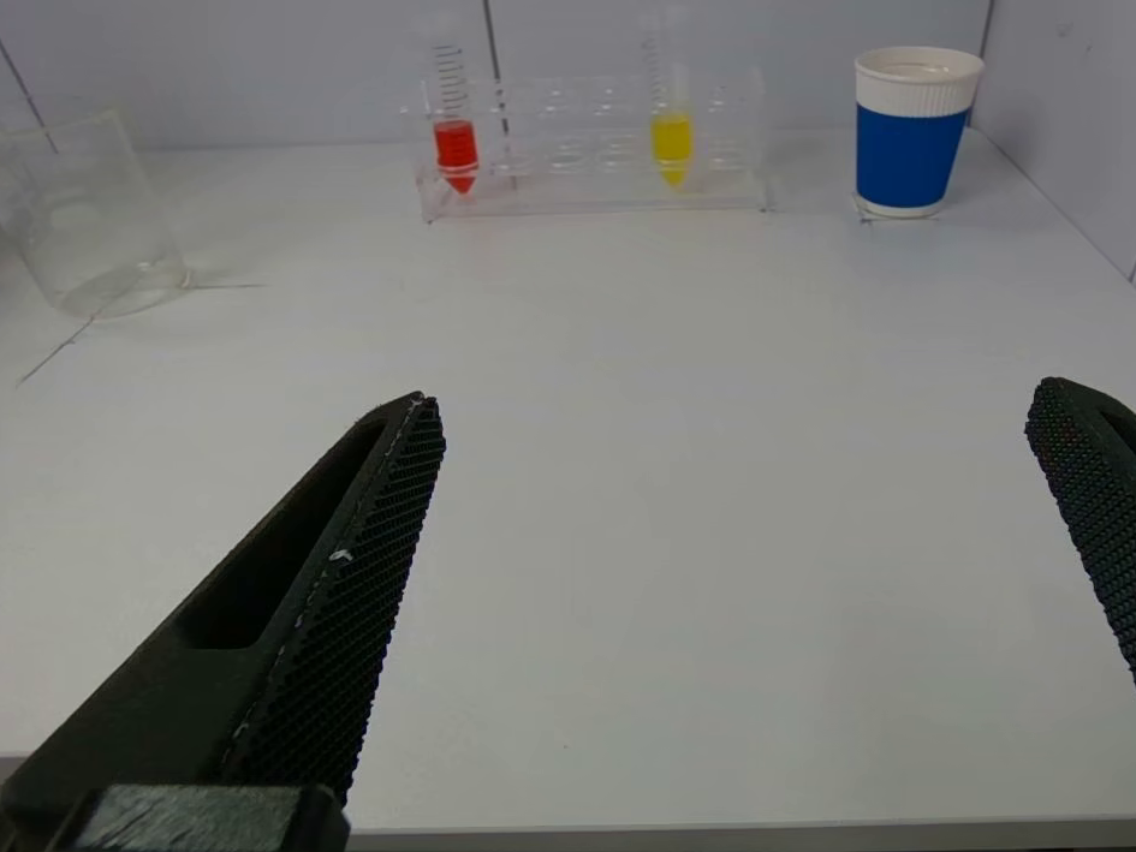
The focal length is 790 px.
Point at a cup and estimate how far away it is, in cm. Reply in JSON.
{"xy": [917, 82], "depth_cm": 45.4}
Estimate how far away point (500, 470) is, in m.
0.330
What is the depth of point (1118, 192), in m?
0.449
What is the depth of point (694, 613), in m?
0.267
